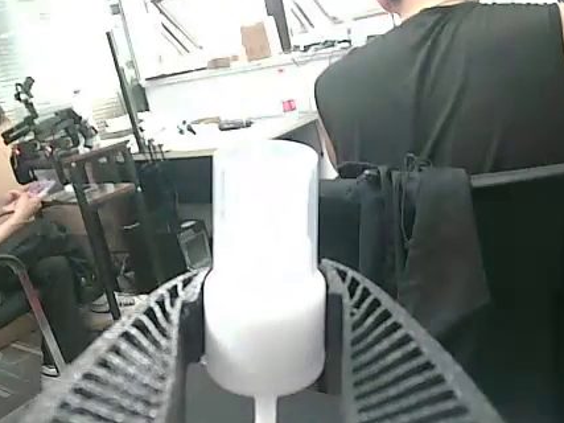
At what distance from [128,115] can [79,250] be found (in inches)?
26.60

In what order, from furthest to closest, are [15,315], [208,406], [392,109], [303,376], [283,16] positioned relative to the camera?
[283,16] > [15,315] > [392,109] > [208,406] > [303,376]

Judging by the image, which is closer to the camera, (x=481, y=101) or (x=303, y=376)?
(x=303, y=376)

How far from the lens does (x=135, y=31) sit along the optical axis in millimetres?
3275

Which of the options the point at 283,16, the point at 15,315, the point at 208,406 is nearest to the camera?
the point at 208,406

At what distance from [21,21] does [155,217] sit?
1382 mm

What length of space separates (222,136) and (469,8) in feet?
5.430

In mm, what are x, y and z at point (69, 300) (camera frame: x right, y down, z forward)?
(-721, 301, 2080)

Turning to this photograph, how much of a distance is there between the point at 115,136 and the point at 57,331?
0.785 meters

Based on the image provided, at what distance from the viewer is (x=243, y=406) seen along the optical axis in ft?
2.067

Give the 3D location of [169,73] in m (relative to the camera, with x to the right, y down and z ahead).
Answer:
(-0.597, -0.734, 3.162)

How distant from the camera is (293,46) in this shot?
2.658 metres

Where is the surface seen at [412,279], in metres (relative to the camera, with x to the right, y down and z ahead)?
(0.152, 0.079, 0.698)

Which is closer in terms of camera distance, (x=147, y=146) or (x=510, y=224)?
(x=510, y=224)

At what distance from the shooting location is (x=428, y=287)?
0.697 m

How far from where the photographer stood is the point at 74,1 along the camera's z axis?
315.5 centimetres

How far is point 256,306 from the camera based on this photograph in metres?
0.120

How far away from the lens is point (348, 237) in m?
0.728

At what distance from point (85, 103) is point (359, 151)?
169.5 centimetres

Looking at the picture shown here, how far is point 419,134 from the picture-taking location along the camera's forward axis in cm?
81.3

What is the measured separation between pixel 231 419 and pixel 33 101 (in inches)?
81.62

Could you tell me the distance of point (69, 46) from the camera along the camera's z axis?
3.129 m

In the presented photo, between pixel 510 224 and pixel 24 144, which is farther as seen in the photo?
pixel 24 144
